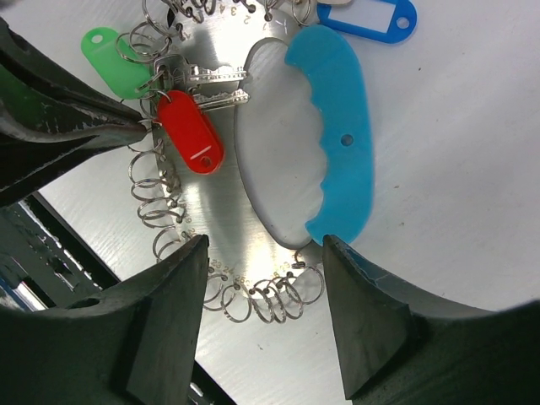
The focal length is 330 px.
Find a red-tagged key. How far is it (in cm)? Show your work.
Position in the image: (191, 132)
Endpoints: (167, 92), (215, 170)
Span in pixels = sqrt((215 - 167)**2 + (170 - 92)**2) = 92 px
Real span ~ 4.9 cm
Depth = focal length * real span / span in pixels = 330 * 4.9 / 92 = 17.6 cm
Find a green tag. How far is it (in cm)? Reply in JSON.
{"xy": [122, 75], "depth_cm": 17.7}
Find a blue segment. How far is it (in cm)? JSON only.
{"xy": [319, 51], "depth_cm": 16.3}
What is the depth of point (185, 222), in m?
0.202
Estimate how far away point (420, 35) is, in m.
0.157
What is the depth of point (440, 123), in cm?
16.3
